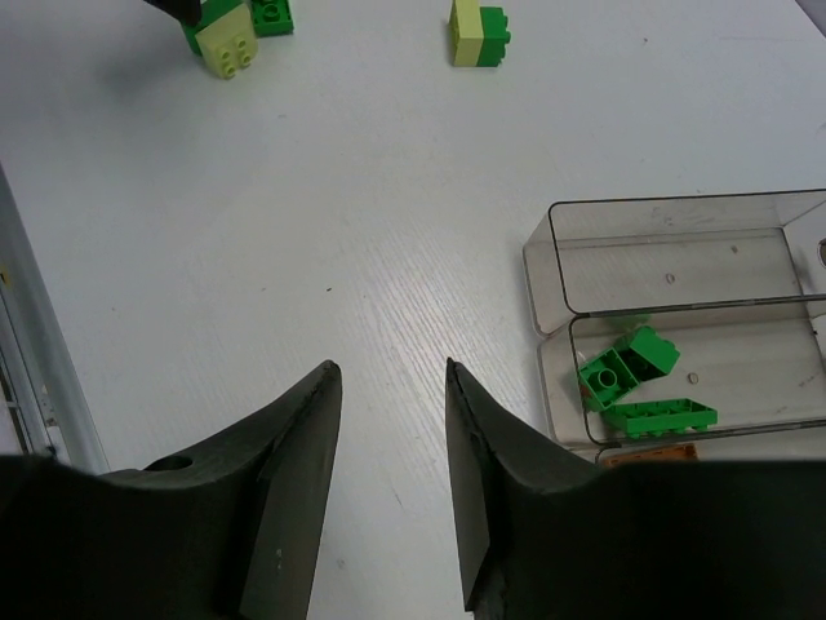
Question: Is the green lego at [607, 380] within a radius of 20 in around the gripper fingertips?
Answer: Yes

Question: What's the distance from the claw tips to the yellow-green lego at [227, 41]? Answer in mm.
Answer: 350 mm

